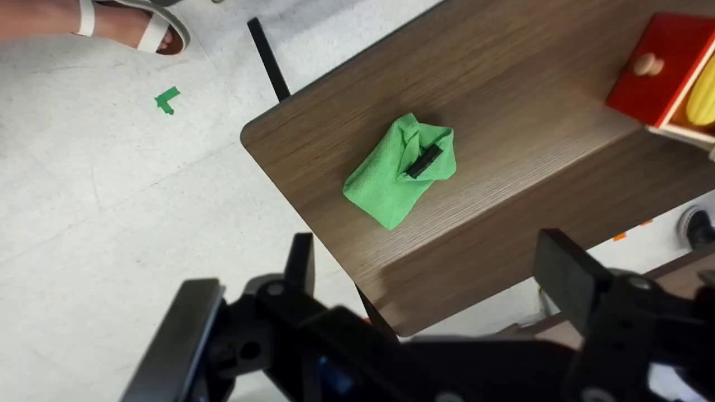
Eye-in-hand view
Input: Depth estimate for the cloth, please.
a) 55 cm
b) 30 cm
c) 184 cm
d) 101 cm
Output: a
Input: How long is the cloth in reality?
a) 15 cm
b) 109 cm
c) 29 cm
d) 57 cm
Output: a
